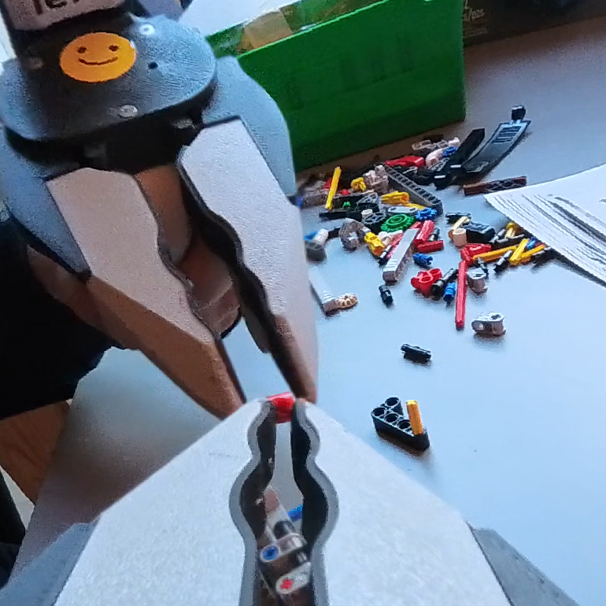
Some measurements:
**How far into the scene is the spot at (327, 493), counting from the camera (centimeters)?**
10

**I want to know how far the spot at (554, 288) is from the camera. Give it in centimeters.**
33

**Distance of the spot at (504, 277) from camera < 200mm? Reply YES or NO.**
NO

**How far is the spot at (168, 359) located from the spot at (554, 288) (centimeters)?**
23

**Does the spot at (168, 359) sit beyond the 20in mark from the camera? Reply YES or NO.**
NO

